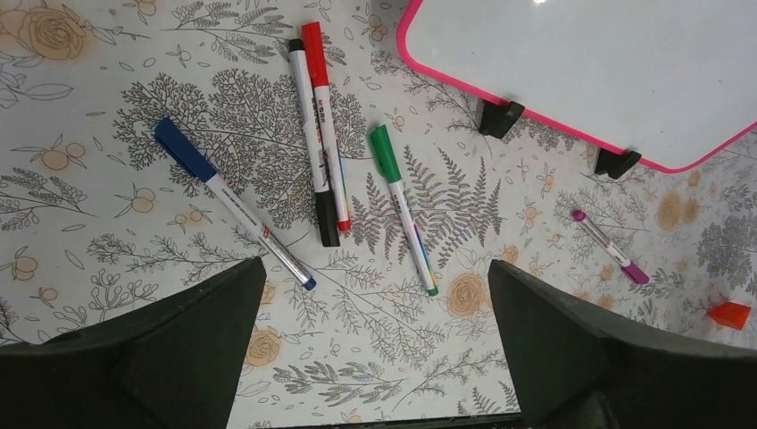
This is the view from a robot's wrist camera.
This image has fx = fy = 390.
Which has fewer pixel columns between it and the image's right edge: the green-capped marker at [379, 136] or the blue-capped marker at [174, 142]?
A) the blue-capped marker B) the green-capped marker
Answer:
B
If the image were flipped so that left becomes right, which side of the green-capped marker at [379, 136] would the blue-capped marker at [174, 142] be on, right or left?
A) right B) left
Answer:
A
